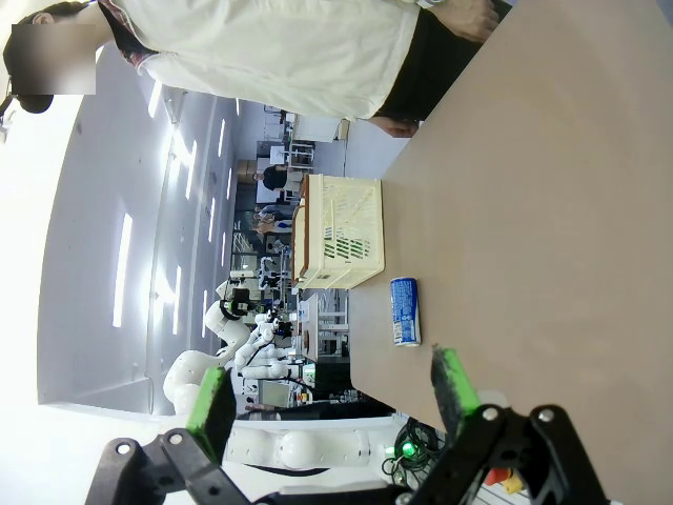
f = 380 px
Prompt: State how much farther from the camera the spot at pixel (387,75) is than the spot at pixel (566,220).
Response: The spot at pixel (387,75) is 302 millimetres farther back.

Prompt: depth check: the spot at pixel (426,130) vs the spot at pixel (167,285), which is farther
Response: It would be the spot at pixel (167,285).

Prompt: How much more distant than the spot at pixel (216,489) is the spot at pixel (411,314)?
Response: That's about 638 millimetres.

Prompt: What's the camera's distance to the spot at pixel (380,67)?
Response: That's 651 millimetres.

